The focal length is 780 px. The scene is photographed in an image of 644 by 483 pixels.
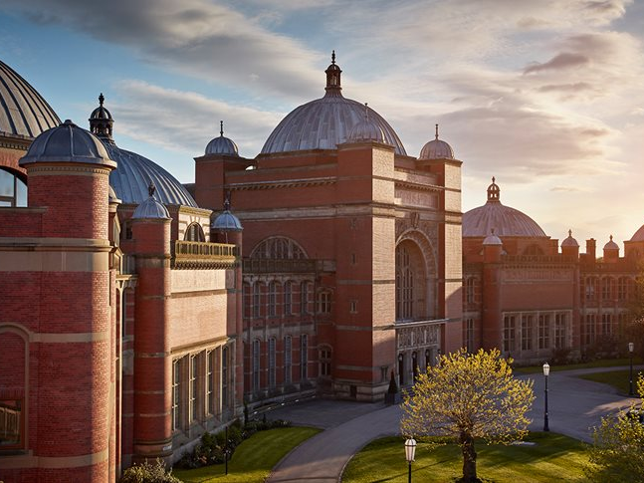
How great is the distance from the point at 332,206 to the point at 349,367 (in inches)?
408

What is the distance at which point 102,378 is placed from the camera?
2204 cm

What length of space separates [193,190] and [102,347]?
131 feet

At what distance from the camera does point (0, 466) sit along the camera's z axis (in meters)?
20.8

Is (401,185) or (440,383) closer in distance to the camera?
(440,383)

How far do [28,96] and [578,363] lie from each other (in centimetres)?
5246

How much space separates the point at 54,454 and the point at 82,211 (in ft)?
22.0

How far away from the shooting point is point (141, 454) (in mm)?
30064

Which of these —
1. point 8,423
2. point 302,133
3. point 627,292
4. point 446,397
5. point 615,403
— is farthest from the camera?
point 627,292

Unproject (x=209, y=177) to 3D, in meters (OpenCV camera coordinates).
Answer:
(-8.08, -4.58, 55.72)

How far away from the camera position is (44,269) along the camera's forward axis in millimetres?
21208

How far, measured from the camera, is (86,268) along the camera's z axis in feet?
70.7

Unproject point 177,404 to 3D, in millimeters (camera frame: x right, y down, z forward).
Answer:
(-6158, 6960, 33062)

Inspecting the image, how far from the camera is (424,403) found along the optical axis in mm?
31430

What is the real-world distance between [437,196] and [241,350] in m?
21.8

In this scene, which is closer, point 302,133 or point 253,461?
point 253,461

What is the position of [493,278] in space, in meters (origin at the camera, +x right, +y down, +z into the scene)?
(14.21, 3.05, 64.80)

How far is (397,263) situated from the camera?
5459 centimetres

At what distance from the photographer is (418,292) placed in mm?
56182

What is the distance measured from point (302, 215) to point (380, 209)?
5.64 metres

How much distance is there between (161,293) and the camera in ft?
100

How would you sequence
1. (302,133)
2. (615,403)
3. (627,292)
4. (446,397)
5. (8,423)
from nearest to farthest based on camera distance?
(8,423)
(446,397)
(615,403)
(302,133)
(627,292)

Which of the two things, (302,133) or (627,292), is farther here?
(627,292)
